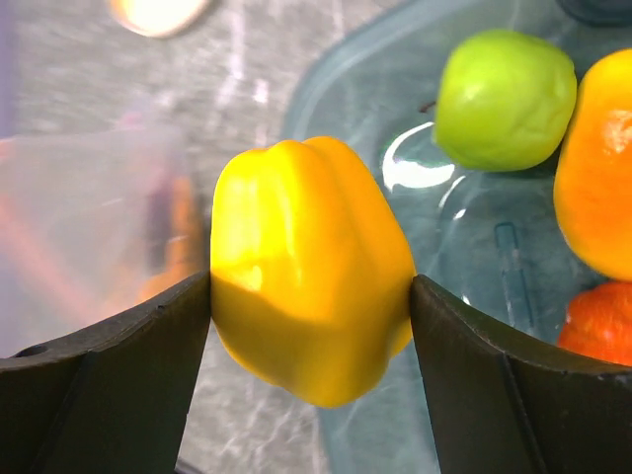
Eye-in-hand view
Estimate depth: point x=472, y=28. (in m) 0.27
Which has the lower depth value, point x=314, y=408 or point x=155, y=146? point x=314, y=408
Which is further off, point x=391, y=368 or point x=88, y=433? point x=391, y=368
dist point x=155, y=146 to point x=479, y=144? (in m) 0.37
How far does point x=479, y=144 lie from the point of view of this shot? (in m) 0.21
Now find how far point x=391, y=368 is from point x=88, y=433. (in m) 0.27
